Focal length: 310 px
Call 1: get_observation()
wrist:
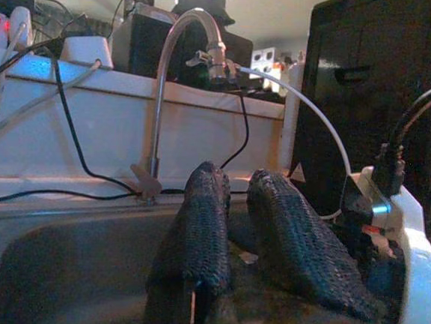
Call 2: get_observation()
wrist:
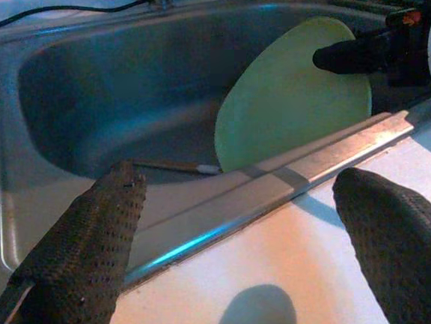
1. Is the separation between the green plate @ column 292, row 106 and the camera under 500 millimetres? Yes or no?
yes
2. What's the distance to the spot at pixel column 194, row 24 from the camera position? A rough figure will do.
approx. 464 millimetres
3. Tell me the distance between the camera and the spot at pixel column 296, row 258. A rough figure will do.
approx. 137 millimetres
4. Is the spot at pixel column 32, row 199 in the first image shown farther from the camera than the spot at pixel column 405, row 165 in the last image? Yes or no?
yes
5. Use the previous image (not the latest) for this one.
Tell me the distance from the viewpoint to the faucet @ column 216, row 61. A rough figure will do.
approx. 403 millimetres
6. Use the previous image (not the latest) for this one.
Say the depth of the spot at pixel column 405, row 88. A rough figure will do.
approx. 480 millimetres
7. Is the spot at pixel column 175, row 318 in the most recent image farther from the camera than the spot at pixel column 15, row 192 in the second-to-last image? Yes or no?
no
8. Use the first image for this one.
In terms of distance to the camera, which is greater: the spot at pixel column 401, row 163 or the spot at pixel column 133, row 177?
the spot at pixel column 133, row 177
